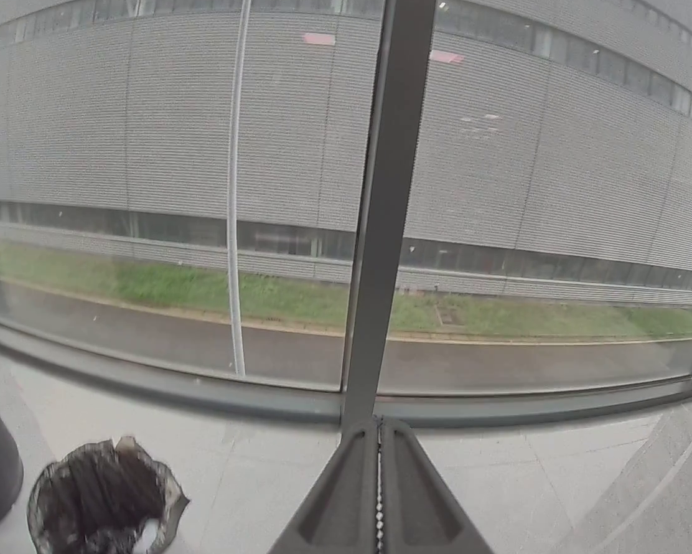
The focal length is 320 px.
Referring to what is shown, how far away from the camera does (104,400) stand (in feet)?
2.580

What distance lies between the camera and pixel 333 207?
0.701 metres

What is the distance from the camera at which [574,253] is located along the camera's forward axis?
28.33 inches

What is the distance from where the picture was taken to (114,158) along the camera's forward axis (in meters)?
0.666

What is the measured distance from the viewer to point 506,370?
2.861 ft

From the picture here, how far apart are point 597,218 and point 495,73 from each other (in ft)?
1.483

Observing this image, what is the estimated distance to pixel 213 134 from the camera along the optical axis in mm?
645

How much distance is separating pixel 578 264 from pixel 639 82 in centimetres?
50.3

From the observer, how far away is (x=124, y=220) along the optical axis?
72.6cm

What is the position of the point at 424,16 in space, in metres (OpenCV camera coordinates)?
(0.117, -0.404, 0.402)

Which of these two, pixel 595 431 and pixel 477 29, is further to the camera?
pixel 595 431

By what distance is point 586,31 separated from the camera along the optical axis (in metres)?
0.488

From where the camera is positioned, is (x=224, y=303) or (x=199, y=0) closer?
(x=199, y=0)

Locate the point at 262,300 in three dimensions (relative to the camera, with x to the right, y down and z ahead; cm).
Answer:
(-20.8, 5.9, 79.8)

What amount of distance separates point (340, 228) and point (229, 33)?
0.491 m

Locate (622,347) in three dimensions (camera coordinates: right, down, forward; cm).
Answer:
(91.1, 25.4, 84.8)

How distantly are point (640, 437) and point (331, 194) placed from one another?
1203 mm

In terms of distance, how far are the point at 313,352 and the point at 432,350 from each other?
1.037 ft

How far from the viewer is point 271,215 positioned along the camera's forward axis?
0.714 metres

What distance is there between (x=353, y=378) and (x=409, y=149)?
46.1 centimetres
